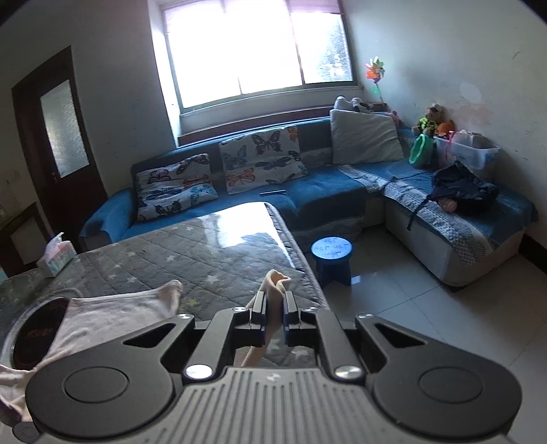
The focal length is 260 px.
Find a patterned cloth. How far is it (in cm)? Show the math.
Position in the image: (265, 157)
Edge pixels: (223, 168), (299, 151)
Apparent size = √((299 − 223)² + (168 − 151)²) = 78 px
Physical size ≈ 59.5 cm
Distance = focal length × physical size / apparent size = 260 × 59.5 / 78 = 198.3 cm
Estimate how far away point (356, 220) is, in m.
1.558
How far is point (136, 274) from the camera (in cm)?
48.0
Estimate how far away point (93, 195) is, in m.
2.008
